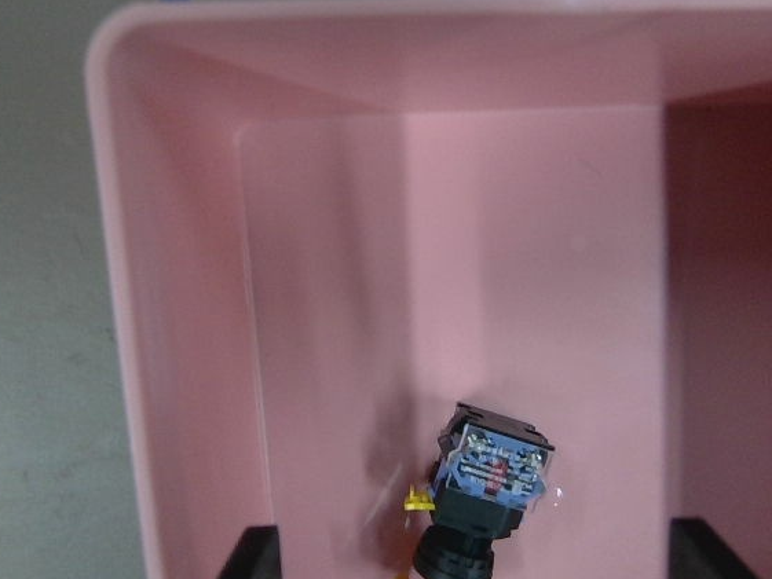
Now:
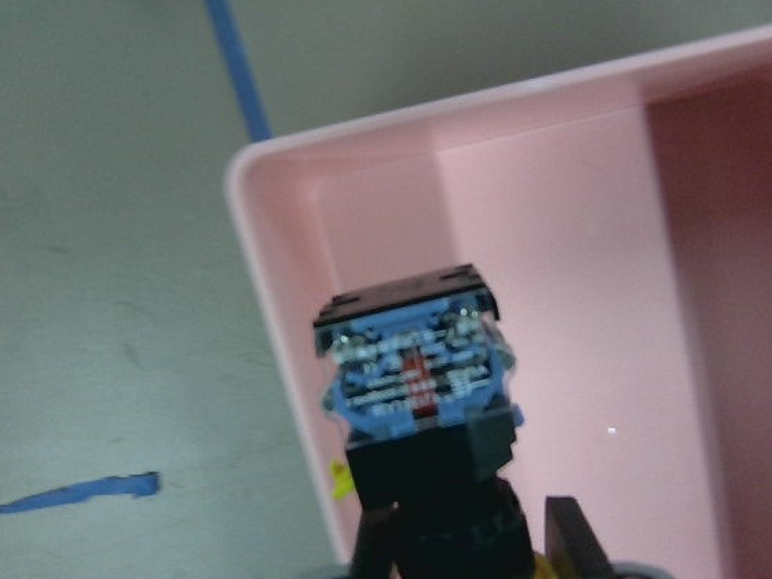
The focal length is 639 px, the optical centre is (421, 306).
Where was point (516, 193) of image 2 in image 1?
[494, 183]
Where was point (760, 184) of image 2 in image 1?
out of view
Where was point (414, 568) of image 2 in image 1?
moved
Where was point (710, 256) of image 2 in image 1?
[709, 303]
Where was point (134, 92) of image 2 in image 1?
out of view
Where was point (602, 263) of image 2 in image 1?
[582, 289]
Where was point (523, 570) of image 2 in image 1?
moved
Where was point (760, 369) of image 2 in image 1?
[742, 446]
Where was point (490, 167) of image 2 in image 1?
[468, 145]
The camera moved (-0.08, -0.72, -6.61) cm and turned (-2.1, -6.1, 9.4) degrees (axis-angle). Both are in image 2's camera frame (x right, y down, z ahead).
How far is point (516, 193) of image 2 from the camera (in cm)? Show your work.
In image 1: (494, 183)
Lens distortion: small
Corrected for the turn = (494, 183) rotated by (2.1, 6.1, -9.4) degrees = (541, 140)
Disparity in y = 140 − 193 = -53 px
Pixels from centre = 140 − 306 = -166 px
Depth = (focal length × move down − pixels from centre × move ahead) ÷ disparity = (639 × (-0.72) − (-166) × (-6.61)) ÷ (-53) = (-460.08 − 1097.26) ÷ (-53) = -1557.34 ÷ (-53) = 29.4 cm
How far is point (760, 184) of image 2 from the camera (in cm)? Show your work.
In image 1: out of view, so can't triangulate
Depth by eye ≈ 29.6 cm
